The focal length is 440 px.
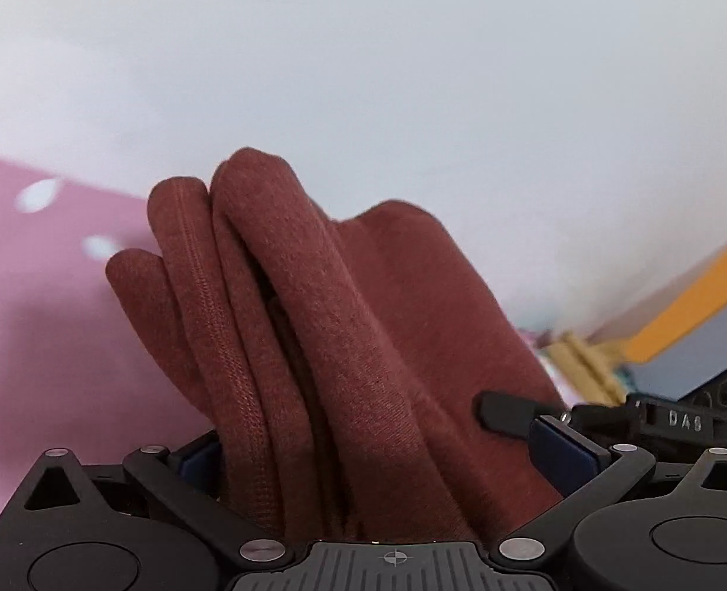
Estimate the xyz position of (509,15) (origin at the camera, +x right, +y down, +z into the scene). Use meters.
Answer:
(0.130, -0.263, 0.333)

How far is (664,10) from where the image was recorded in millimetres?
358

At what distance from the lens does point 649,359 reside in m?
0.869

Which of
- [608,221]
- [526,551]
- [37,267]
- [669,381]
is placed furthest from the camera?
[669,381]

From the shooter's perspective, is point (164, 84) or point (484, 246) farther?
point (484, 246)

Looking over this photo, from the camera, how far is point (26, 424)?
161 millimetres

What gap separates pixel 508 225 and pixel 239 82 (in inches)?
15.79

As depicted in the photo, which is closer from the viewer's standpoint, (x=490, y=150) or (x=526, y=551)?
(x=526, y=551)

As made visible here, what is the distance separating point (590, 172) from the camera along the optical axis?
0.547m

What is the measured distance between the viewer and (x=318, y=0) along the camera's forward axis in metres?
0.275

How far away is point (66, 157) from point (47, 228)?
0.220ft

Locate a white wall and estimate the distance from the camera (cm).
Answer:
(434,62), 35.2 cm

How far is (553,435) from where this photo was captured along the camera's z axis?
117 millimetres

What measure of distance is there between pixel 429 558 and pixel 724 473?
72 mm

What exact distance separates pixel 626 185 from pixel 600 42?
29.6cm

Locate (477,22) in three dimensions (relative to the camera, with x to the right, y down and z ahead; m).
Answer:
(0.097, -0.247, 0.331)

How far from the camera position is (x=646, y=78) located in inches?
17.35

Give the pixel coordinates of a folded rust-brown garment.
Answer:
(351, 340)

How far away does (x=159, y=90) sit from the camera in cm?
27.8
